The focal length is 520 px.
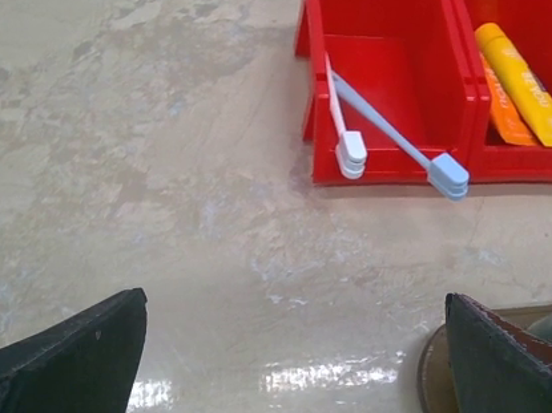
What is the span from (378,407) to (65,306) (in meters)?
0.222

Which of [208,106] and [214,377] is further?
[208,106]

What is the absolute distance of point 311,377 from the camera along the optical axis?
0.351m

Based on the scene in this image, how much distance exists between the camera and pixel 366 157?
353mm

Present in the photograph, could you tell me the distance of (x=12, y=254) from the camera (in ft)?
1.224

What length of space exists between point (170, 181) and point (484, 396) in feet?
1.087

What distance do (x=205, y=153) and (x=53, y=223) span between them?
12.2 cm

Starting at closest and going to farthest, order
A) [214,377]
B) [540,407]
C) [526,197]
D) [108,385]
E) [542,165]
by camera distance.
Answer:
[540,407] < [108,385] < [214,377] < [542,165] < [526,197]

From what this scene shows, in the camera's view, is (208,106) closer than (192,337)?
No

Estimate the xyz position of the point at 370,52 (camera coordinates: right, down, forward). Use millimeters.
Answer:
(88, -143, 477)

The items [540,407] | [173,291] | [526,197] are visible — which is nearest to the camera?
[540,407]

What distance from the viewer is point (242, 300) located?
0.371 metres

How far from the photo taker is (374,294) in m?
0.380

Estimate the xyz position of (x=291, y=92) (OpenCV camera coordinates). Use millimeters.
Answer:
(15, -100, 456)

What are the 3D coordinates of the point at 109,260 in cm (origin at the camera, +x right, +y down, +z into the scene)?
(-11.7, 3.9, 37.6)

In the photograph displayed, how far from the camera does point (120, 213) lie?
39.3cm

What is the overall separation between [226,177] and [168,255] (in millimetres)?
77

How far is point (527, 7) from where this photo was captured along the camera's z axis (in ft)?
1.502

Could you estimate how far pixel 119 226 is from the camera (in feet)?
1.273

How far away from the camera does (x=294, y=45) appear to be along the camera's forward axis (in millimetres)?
471

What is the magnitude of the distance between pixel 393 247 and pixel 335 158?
85mm

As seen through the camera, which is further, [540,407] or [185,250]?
[185,250]

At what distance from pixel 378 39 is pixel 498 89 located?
0.123 m
